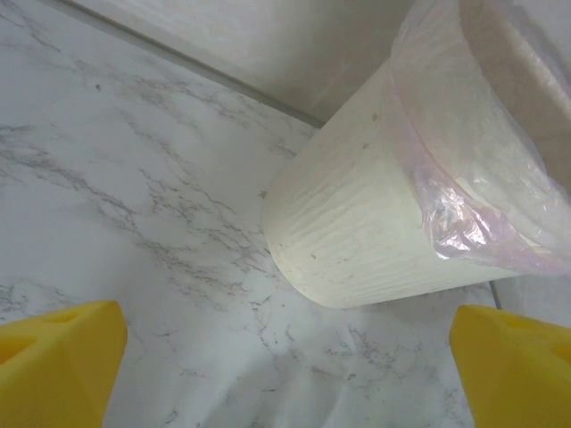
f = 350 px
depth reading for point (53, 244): 313 mm
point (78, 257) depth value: 320 mm
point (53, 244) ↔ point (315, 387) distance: 313 mm
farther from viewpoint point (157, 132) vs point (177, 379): point (157, 132)
